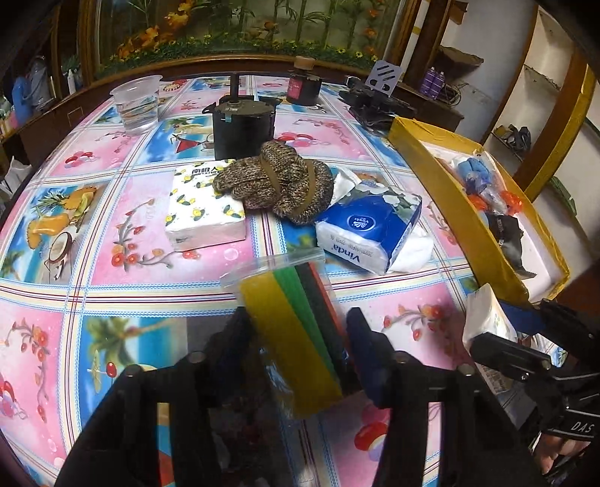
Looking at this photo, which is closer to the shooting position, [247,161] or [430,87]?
[247,161]

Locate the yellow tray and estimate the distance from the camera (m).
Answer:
[450, 202], 0.210 m

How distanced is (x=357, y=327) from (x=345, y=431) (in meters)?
0.06

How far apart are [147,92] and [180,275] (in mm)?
259

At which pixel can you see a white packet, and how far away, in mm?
(486, 322), 91 mm

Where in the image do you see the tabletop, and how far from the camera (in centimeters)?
(131, 210), 15.8 centimeters

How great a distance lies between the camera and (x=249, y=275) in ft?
0.42

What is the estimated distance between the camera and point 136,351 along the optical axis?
0.330ft

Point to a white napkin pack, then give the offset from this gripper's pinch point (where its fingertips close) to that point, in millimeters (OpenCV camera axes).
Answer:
[203, 210], offset (-61, -61, 6)

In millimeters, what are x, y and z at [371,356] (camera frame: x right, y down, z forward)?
(28, 40, 80)

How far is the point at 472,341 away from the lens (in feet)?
0.31

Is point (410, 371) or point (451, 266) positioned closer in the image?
point (410, 371)

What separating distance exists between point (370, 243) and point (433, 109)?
61.71 inches

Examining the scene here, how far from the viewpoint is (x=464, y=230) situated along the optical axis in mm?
192

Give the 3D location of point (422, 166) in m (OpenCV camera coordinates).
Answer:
(0.158, -0.109, 0.251)

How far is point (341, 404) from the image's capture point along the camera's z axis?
0.348 feet

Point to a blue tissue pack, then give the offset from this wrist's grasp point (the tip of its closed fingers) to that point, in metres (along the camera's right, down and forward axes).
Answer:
(369,229), offset (0.044, -0.049, 0.007)

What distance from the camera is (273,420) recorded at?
3.78 inches

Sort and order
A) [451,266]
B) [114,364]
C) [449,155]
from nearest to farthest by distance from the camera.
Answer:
[114,364], [451,266], [449,155]

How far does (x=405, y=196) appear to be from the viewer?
0.509ft

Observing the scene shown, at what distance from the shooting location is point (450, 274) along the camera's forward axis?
0.18 m

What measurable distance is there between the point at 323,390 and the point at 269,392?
0.097ft
